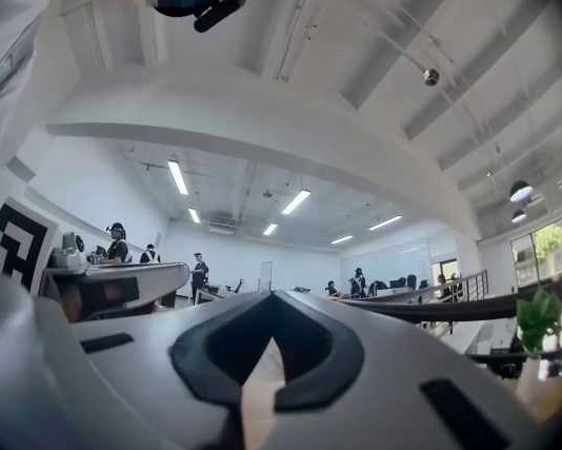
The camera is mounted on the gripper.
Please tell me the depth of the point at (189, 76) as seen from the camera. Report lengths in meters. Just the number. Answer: 1.18
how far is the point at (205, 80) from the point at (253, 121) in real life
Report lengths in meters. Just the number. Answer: 0.85
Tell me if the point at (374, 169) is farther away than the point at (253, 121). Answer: yes
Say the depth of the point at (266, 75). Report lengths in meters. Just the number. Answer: 1.50
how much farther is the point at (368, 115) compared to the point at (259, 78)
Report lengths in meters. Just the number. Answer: 0.66
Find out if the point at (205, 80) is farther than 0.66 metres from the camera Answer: yes
